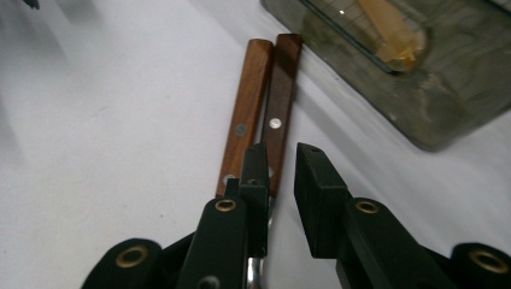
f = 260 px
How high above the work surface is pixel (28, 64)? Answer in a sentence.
Its height is 0.0cm.
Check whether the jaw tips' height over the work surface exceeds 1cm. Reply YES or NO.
YES
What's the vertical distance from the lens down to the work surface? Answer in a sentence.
The camera is at 13.5cm.
